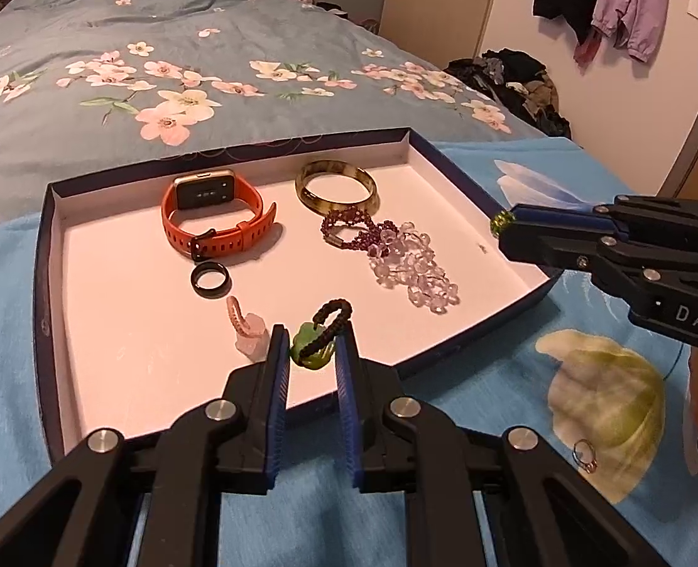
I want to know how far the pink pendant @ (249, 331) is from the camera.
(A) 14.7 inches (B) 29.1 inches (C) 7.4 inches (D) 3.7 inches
(C) 7.4 inches
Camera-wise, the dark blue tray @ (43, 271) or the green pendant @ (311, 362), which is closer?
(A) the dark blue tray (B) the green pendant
(B) the green pendant
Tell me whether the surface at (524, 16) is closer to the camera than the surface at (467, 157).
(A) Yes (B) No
(B) No
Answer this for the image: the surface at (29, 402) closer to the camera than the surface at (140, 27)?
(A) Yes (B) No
(A) Yes
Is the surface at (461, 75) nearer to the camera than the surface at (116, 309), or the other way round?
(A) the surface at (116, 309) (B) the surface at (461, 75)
(A) the surface at (116, 309)
